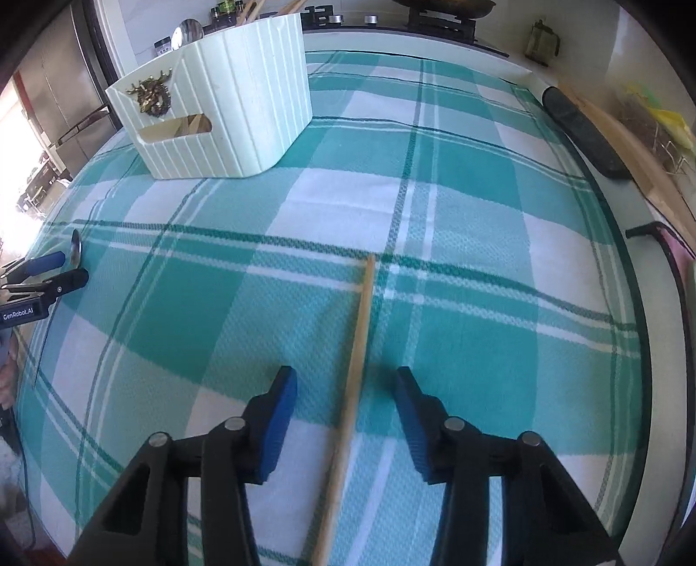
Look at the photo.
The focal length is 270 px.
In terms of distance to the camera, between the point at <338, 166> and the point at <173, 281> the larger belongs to the point at <338, 166>.
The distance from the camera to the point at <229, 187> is 0.20 metres.
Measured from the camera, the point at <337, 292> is 0.15 metres away.
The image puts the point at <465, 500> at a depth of 0.04 metres.
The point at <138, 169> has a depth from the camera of 0.24 metres.
